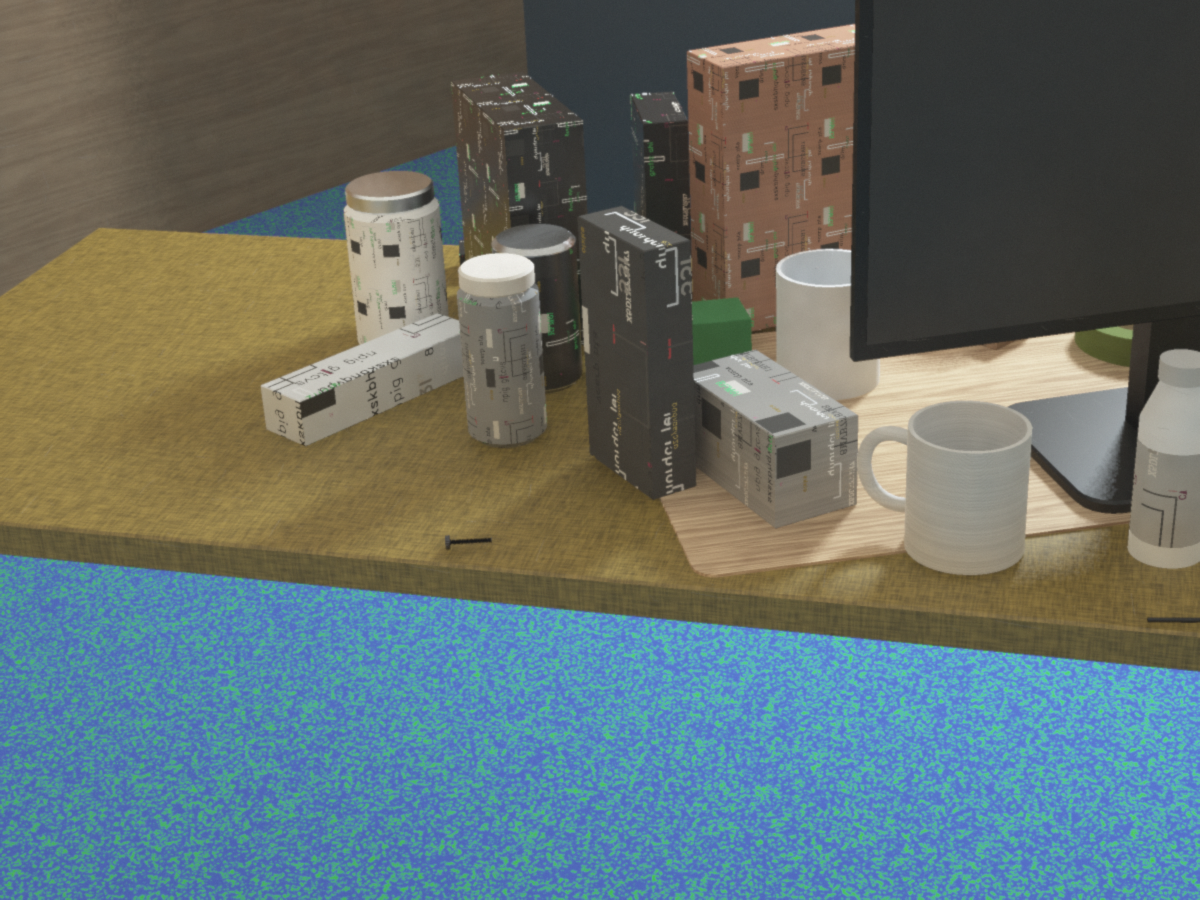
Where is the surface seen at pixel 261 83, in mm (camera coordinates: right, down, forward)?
(-679, -735, 3751)

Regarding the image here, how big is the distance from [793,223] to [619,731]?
78.3 cm

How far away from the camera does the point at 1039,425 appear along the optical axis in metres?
1.369

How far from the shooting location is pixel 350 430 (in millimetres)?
1442

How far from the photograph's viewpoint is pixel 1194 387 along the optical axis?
3.796 ft

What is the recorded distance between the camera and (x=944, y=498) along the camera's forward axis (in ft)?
3.879

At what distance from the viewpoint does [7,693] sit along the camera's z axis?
7.404ft

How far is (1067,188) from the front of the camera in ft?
4.065

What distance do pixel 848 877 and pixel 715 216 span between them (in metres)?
0.730

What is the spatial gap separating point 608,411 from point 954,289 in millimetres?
258

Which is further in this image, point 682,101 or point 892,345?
point 682,101

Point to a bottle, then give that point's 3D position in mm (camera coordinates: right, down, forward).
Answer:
(1169, 467), at (357, 11, 1171)

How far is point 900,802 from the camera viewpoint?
198.9 cm

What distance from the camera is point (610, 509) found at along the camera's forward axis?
130.7 centimetres

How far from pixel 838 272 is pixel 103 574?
1.372 m

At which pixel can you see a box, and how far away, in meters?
(638, 349), 1.271 meters

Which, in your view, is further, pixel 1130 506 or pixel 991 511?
pixel 1130 506

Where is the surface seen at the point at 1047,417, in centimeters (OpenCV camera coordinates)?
(33.0, -2.4, 138.0)
